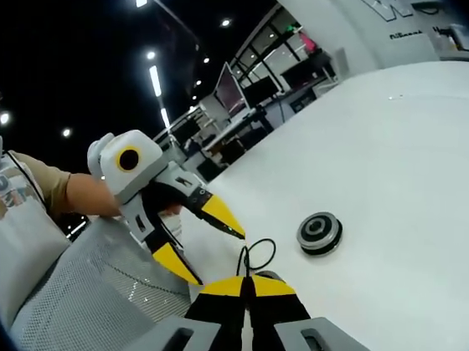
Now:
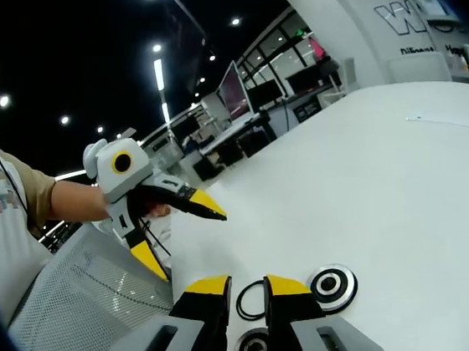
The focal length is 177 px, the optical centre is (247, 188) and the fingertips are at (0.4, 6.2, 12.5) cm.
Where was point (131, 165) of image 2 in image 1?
[140, 162]
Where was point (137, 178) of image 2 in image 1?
[150, 173]
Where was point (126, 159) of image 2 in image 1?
[133, 155]
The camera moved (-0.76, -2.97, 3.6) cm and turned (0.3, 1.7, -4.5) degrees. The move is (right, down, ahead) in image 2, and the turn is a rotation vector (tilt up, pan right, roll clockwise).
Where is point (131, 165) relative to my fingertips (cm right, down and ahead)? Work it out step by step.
In image 1: (140, 162)
Lens distortion: too large to triangulate
Depth by eye ~ 18.7 cm
Right of the camera ~ -14.4 cm
Down from the camera ~ -2.8 cm
From the fingertips = (right, down, depth) - fingertips = (-14.4, -2.8, 18.7) - (0.4, 6.2, 12.5) = (-14.8, -9.0, 6.2) cm
Would the fingertips close on that exact spot? no
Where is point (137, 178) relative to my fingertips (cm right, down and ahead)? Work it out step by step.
In image 1: (150, 173)
Lens distortion: too large to triangulate
Depth by eye ~ 20.1 cm
Right of the camera ~ -14.4 cm
Down from the camera ~ -1.3 cm
From the fingertips = (right, down, depth) - fingertips = (-14.4, -1.3, 20.1) - (0.4, 6.2, 12.5) = (-14.8, -7.5, 7.6) cm
Would the fingertips close on that exact spot? no
